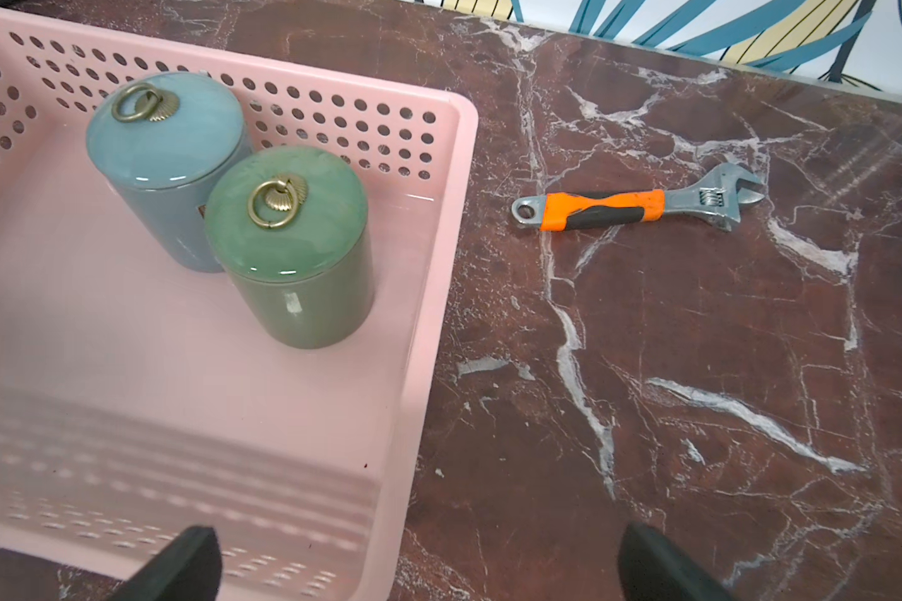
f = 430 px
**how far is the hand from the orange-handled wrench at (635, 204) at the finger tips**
300 mm

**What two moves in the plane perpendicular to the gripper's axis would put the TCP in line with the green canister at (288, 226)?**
62 mm to the left, 30 mm up

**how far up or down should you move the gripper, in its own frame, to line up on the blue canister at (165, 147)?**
58 mm up

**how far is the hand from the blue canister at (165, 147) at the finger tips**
218 mm

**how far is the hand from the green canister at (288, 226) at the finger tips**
146 mm

